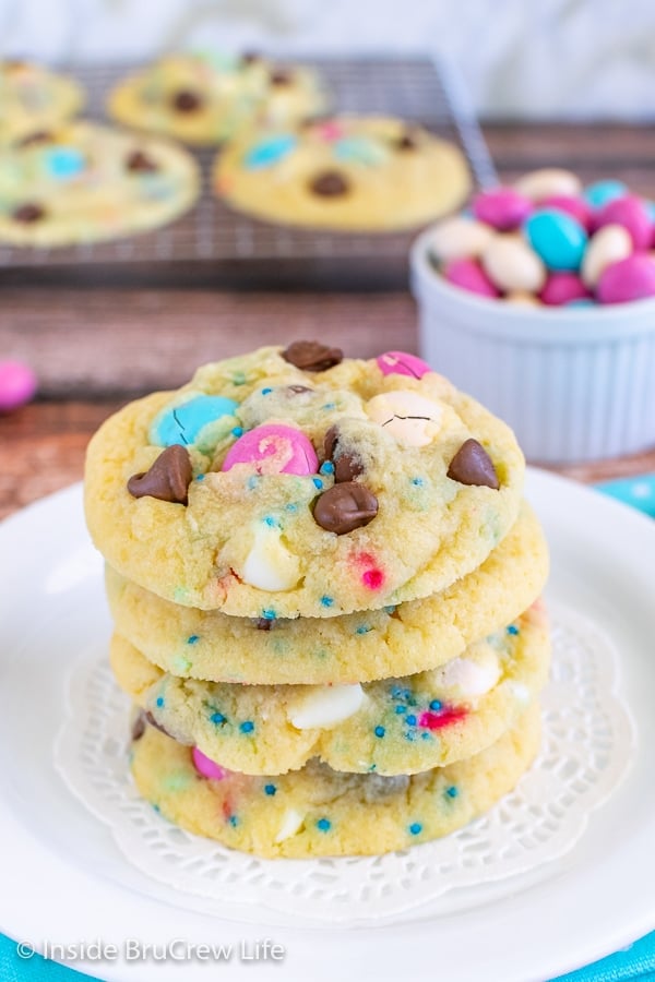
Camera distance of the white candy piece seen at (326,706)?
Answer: Depth: 31.2 cm.
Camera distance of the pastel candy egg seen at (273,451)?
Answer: Depth: 30.8 cm.
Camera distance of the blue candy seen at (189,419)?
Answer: Depth: 32.4 cm.
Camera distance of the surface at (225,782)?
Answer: Depth: 32.2 cm.
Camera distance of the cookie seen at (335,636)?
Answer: Depth: 30.3 cm.
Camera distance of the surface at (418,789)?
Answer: Depth: 32.2 cm.
